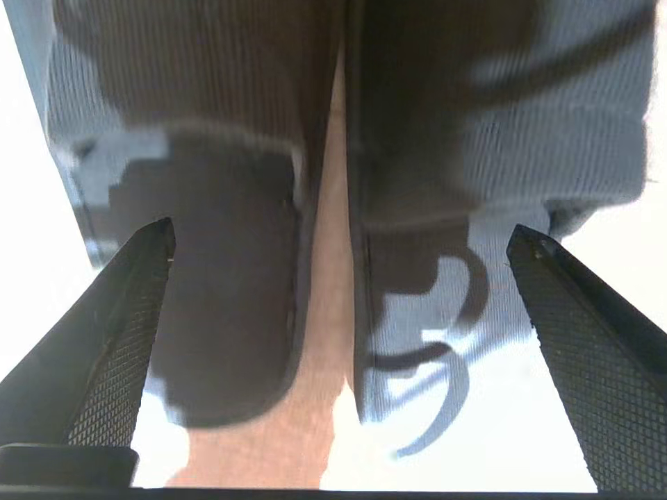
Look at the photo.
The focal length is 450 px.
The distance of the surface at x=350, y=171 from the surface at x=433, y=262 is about fifty millimetres.
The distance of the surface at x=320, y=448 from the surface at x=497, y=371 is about ninety-three millimetres.
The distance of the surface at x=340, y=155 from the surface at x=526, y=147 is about sixty-five millimetres.
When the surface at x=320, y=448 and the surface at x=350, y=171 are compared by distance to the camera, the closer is the surface at x=350, y=171.
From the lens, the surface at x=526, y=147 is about one hundred fifty-eight millimetres away.
